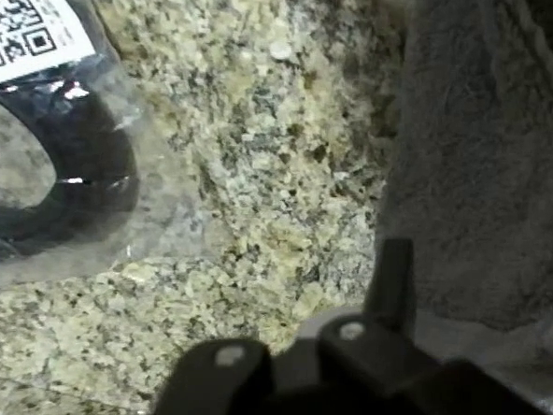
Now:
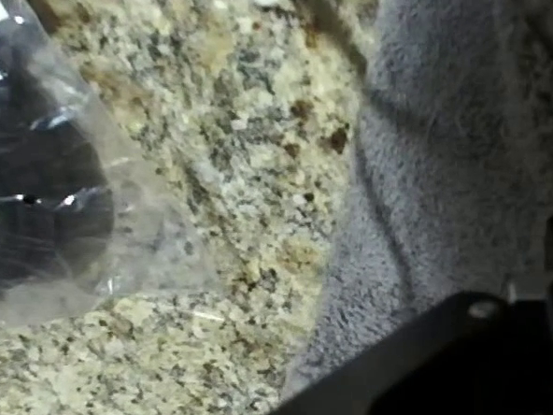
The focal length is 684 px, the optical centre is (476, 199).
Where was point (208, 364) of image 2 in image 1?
[194, 319]
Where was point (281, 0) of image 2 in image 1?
[290, 56]
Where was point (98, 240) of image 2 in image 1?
[127, 215]
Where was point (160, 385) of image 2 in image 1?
[150, 335]
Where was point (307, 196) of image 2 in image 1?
[291, 192]
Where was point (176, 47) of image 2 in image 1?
[209, 80]
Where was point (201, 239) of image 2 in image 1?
[204, 219]
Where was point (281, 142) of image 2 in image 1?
[277, 152]
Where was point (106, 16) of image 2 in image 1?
[160, 55]
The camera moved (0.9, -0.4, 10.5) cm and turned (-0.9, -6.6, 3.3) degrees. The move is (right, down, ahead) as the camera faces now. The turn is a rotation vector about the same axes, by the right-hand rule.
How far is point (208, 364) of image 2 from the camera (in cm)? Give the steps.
Same point in image 1: (194, 319)
Lens distortion: small
Without the rotation = (194, 319) rotated by (0.9, 6.6, -3.3) degrees = (290, 317)
Parallax in x = 290 - 208 = 82 px
Pixels from centre = 290 - 476 = -186 px
Depth = (focal length * move right - pixels from centre * move ahead) / parallax = (684 * 0.9 - (-186) * 10.5) / 82 = (615.6 - (-1953)) / 82 = 2568.6 / 82 = 31.3 cm
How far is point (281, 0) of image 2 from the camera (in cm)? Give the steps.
Same point in image 1: (290, 56)
Lens distortion: small
Without the rotation = (290, 56) rotated by (0.9, 6.6, -3.3) degrees = (364, 57)
Parallax in x = 364 - 281 = 83 px
Pixels from centre = 364 - 476 = -112 px
Depth = (focal length * move right - pixels from centre * move ahead) / parallax = (684 * 0.9 - (-112) * 10.5) / 83 = (615.6 - (-1176)) / 83 = 1791.6 / 83 = 21.6 cm
